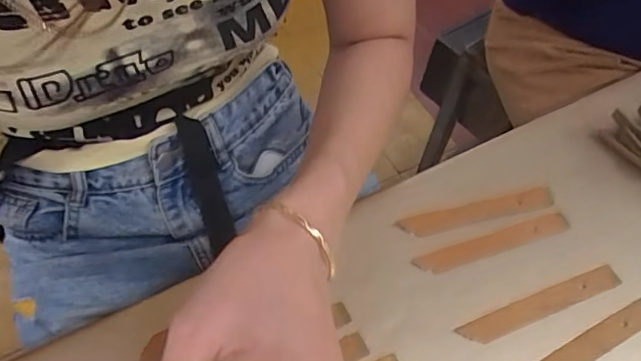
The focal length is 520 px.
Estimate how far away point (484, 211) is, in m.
0.394
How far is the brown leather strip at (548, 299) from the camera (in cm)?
35.4
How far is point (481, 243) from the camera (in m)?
0.378
